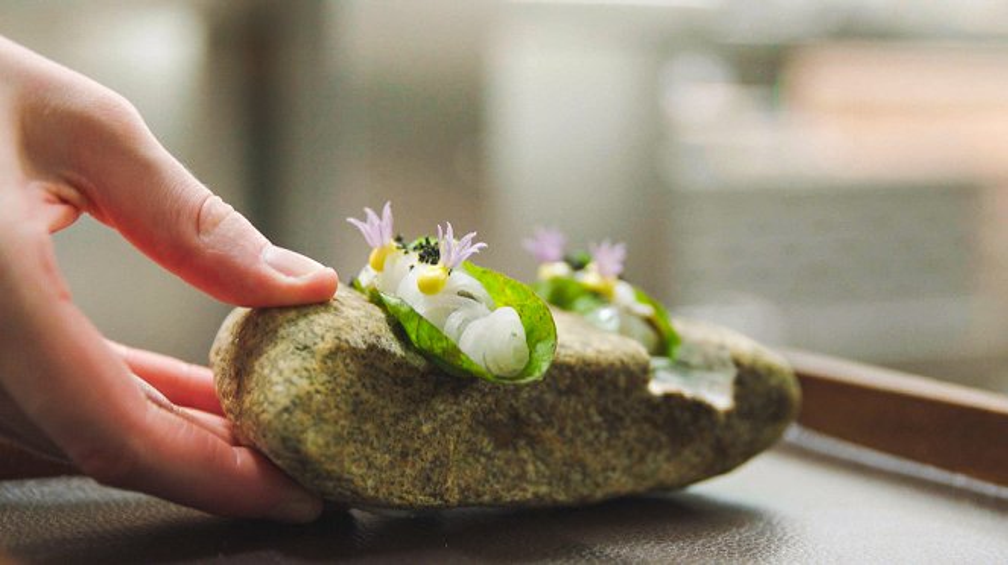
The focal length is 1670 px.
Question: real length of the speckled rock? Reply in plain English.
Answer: Looks like 15.1 centimeters.

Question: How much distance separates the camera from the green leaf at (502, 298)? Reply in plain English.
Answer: Its depth is about 45.3 centimeters.

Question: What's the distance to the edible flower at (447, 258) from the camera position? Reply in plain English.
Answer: Somewhere near 44.7 centimeters.

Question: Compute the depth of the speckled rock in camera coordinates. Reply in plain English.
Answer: 45.2 centimeters or so.

